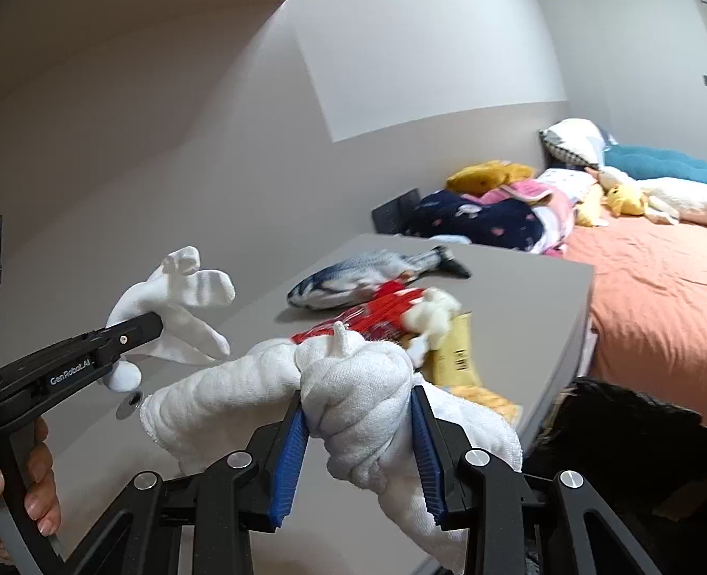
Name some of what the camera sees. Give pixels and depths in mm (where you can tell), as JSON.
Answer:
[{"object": "knotted white towel", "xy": [354, 385], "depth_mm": 96}, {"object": "black bag", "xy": [648, 480]}, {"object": "grey tabletop", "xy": [517, 301], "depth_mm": 360}]

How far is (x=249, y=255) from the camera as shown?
1.836 ft

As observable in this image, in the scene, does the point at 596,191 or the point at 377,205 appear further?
the point at 596,191

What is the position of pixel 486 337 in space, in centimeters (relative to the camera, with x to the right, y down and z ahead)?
(14.4, 5.2, 32.6)

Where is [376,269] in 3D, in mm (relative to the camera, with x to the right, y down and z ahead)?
(33, -25, 457)

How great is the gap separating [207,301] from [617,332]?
860 mm

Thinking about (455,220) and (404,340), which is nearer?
(404,340)

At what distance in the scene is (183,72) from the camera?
396 mm

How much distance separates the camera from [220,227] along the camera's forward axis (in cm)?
51.4

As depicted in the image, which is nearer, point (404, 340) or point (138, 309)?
point (138, 309)

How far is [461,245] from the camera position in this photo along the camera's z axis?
530mm

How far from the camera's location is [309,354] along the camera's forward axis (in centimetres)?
12.1

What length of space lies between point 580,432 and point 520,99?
1.535 meters

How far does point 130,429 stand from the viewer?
0.355 m

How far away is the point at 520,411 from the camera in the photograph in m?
0.218

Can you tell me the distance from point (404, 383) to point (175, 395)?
0.326ft

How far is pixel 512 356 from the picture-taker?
291 mm

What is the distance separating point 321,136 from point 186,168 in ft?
0.920
